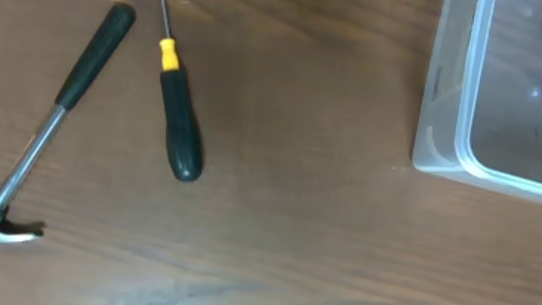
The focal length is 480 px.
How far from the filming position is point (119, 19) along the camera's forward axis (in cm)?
34.0

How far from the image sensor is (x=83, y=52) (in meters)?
0.34

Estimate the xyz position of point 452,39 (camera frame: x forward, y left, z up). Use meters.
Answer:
(0.321, -0.118, 0.074)

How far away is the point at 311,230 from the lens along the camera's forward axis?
34.4 centimetres

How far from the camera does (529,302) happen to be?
35.5 cm

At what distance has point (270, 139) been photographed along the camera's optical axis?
348mm

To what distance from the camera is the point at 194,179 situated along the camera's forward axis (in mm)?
329

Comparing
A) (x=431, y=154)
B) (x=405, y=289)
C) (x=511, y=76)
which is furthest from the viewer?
(x=511, y=76)

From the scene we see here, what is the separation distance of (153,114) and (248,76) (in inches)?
2.87

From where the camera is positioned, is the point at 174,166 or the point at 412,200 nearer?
the point at 174,166

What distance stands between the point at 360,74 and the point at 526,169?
0.15 meters

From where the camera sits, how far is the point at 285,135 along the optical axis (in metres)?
0.35

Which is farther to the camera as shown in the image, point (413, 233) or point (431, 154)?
point (413, 233)

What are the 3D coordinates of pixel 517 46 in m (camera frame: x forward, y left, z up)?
(0.377, -0.190, 0.081)

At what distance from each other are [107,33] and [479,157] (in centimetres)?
28.5

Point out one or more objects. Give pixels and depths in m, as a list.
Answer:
- hammer (92, 58): 0.335 m

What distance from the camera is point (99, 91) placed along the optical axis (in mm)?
339

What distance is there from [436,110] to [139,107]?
201 mm
